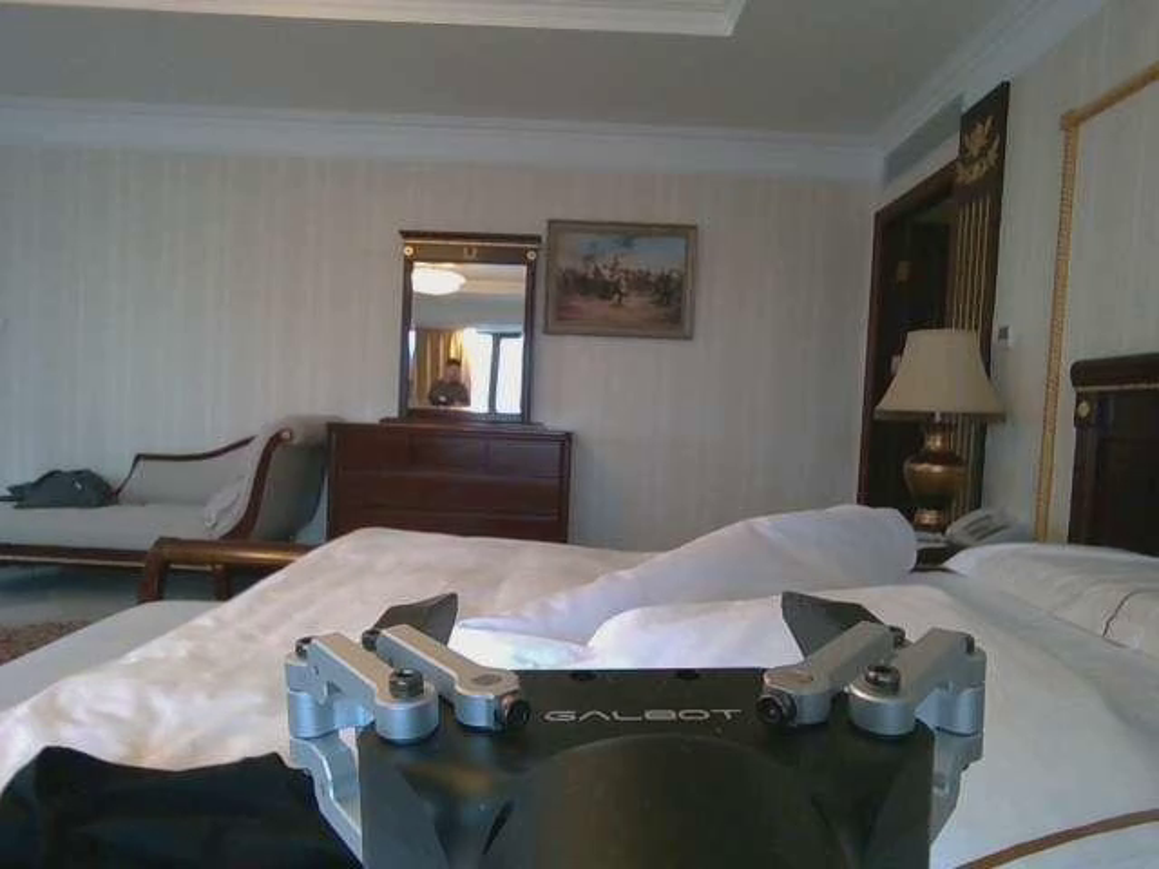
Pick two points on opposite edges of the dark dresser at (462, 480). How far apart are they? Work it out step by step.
Real span ≈ 108.4 cm
Opposite edges: (330, 478), (569, 482)
Apparent span = √((569 − 330)² + (482 − 478)²) = 239 px
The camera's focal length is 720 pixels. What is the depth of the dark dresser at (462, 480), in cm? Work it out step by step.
Depth = focal length × real span ÷ apparent span = 720 × 108.4 ÷ 239 = 326.6 cm
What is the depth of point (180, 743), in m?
0.724
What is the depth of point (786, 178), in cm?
364.5
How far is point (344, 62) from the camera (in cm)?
304.1
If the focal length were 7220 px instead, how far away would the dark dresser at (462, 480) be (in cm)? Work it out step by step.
Depth = focal length × real span ÷ apparent span = 7220 × 108.4 ÷ 239 = 3274.7 cm
